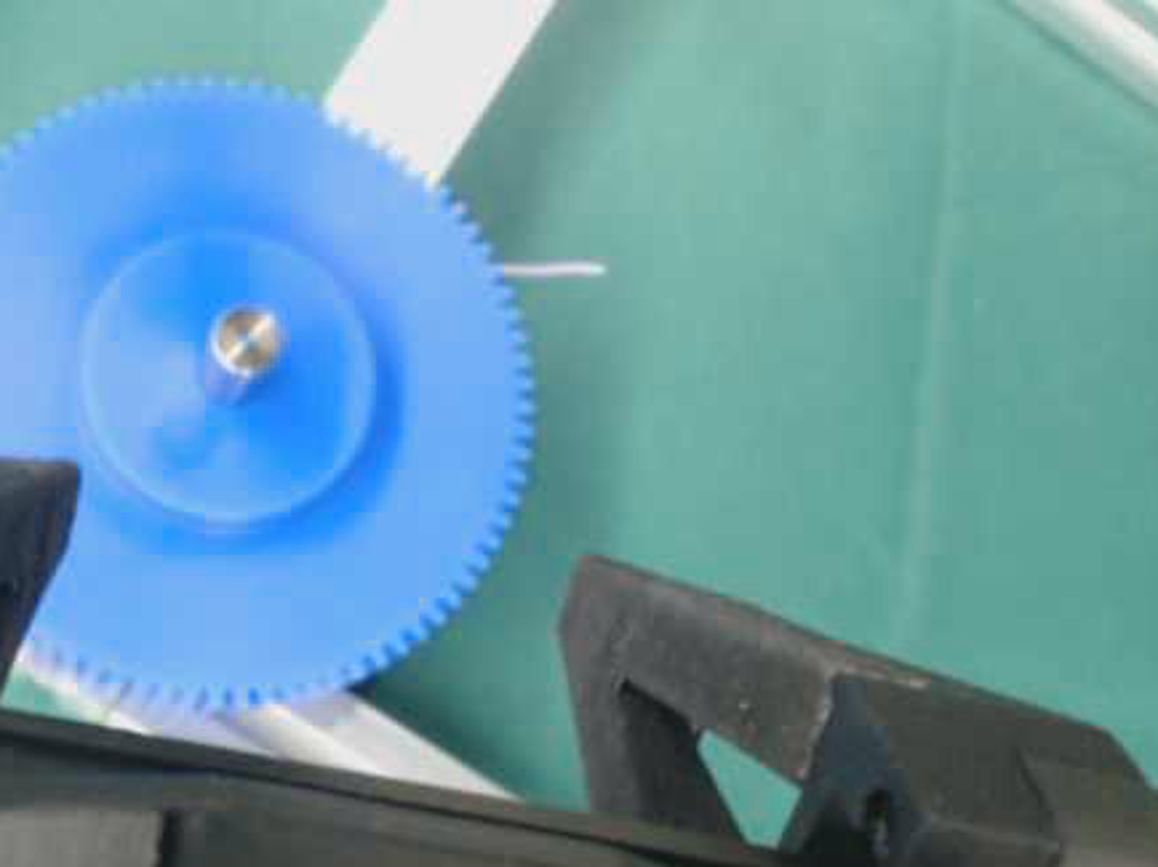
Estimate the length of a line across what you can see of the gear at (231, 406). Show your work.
Physical size ≈ 11.7 cm
Opposite edges: (54, 118), (388, 661)
Size in pixels = √((388 - 54)² + (661 - 118)²) = 637 px
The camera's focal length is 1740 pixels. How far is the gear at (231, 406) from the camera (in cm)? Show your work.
Depth = focal length × physical size / size in pixels = 1740 × 11.7 / 637 = 32.0 cm
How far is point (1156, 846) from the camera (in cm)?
12.0
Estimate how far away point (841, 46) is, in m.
0.384
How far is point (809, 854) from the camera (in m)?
0.135
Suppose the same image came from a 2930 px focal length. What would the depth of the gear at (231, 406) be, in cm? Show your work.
Depth = focal length × physical size / size in pixels = 2930 × 11.7 / 637 = 53.8 cm
